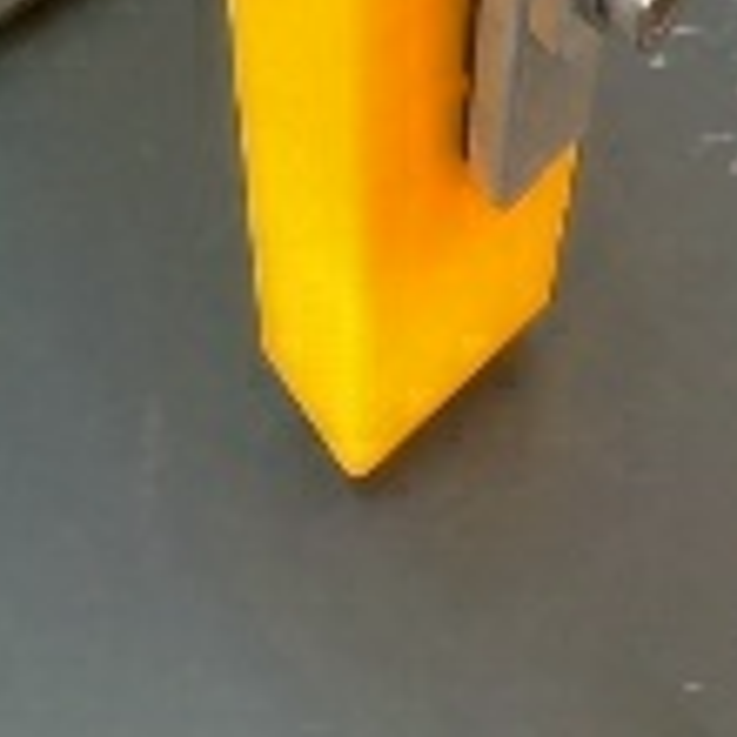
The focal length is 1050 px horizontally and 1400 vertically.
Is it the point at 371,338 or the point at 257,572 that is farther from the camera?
the point at 257,572

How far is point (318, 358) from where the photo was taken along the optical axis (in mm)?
169

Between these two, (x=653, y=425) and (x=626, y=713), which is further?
(x=653, y=425)

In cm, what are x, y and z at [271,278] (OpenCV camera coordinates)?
(-1.6, -1.1, 17.0)

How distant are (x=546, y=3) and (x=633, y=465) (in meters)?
0.085

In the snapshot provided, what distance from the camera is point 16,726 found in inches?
6.80

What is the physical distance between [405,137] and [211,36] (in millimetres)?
120

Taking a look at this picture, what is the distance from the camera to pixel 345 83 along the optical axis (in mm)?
128

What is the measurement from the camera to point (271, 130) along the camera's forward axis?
148mm

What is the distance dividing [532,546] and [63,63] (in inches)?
5.45

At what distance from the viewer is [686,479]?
0.609 ft

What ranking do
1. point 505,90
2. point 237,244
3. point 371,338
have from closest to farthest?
1. point 505,90
2. point 371,338
3. point 237,244

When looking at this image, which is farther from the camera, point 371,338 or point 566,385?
point 566,385

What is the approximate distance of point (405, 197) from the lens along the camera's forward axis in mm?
144

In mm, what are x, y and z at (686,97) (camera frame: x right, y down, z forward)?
(70, -45, 227)

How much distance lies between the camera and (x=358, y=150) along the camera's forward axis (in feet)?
0.439

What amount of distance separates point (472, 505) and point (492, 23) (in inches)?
3.09

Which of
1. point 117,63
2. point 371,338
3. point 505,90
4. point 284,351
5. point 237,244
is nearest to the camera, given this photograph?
point 505,90

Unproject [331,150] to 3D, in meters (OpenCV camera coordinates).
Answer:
(-0.005, -0.022, 0.138)

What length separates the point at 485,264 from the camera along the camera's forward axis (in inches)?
6.51

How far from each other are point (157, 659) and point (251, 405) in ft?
0.131

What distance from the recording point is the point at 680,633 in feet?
0.568
